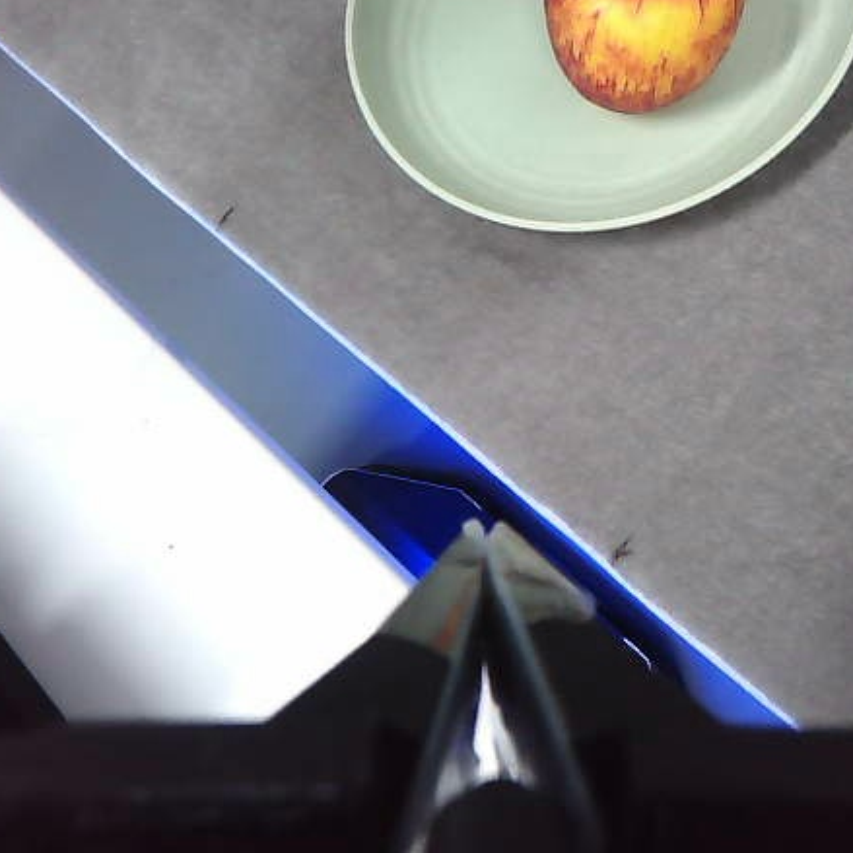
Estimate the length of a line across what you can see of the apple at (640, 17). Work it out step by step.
Physical size ~ 6.5 cm
Edge pixels: (546, 17), (741, 17)
Apparent size = 741 - 546 = 195 px
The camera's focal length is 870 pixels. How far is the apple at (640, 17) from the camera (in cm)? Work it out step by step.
Depth = focal length * physical size / apparent size = 870 * 6.5 / 195 = 29.0 cm
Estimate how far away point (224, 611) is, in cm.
33.7
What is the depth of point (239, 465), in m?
0.351
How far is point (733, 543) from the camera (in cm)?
29.9
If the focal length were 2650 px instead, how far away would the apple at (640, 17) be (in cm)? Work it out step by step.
Depth = focal length * physical size / apparent size = 2650 * 6.5 / 195 = 88.3 cm
